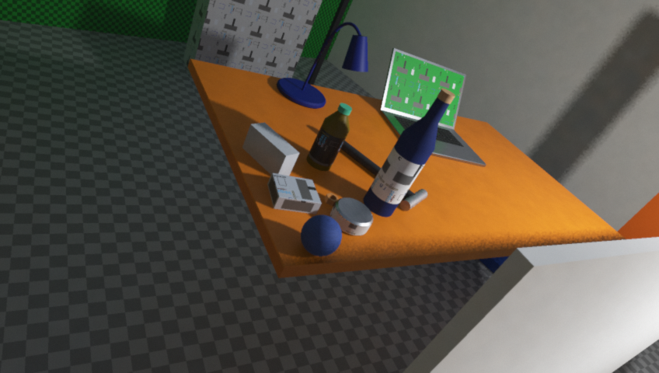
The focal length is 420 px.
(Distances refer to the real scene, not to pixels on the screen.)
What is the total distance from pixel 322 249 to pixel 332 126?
32.8cm

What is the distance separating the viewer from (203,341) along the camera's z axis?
1.430 meters

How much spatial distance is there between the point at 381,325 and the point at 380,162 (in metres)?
0.947

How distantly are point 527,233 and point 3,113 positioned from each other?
2202 mm

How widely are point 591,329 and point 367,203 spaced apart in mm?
471

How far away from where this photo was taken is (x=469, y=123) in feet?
6.033

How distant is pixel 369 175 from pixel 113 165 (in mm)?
1384

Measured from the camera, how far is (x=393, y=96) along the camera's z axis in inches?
58.46

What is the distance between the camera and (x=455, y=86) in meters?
1.606

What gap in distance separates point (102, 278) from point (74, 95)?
1229 millimetres

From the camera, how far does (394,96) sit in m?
1.486

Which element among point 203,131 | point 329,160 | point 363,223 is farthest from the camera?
point 203,131

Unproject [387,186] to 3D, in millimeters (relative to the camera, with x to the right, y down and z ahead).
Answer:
(125, -1, 904)

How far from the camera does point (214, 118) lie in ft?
3.284

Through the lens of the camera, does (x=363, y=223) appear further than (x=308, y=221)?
Yes

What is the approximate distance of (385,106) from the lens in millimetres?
1475

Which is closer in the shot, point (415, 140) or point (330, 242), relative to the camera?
point (330, 242)

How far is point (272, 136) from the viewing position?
2.936 feet

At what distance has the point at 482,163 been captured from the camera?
1466 mm

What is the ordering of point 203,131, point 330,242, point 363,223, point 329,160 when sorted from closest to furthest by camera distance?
point 330,242 < point 363,223 < point 329,160 < point 203,131

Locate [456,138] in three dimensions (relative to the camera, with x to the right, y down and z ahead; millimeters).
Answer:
(473, -178, 1562)

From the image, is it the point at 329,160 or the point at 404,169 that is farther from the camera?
the point at 329,160

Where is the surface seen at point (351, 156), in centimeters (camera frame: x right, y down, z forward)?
(5.8, -7.9, 110.2)
